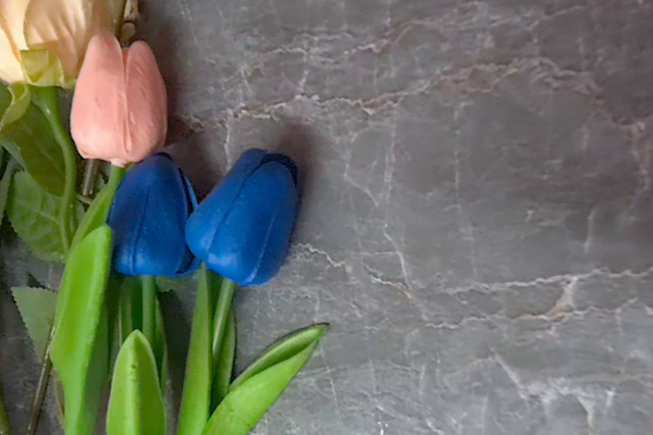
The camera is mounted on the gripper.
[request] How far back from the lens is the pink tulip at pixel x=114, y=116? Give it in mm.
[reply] It's about 226 mm away.
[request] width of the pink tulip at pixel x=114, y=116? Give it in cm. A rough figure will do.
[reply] Roughly 3 cm.
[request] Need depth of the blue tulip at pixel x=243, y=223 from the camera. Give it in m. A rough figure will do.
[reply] Looks like 0.20 m.
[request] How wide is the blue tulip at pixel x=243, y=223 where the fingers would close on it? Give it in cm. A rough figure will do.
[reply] About 3 cm.
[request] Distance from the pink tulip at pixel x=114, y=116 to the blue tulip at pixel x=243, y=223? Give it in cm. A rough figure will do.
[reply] ~7 cm
